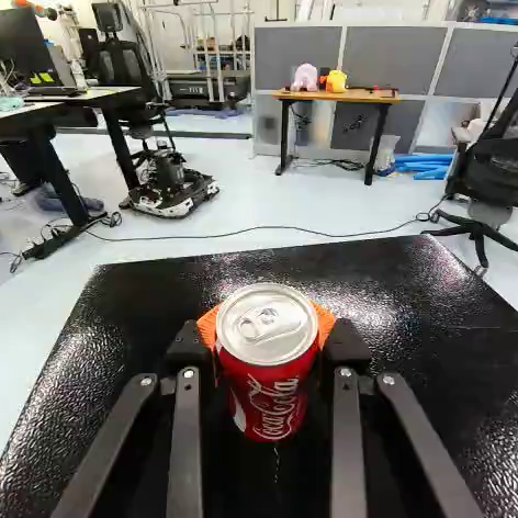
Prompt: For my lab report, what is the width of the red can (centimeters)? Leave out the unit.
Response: 5.0

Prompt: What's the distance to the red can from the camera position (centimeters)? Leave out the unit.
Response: 14.9

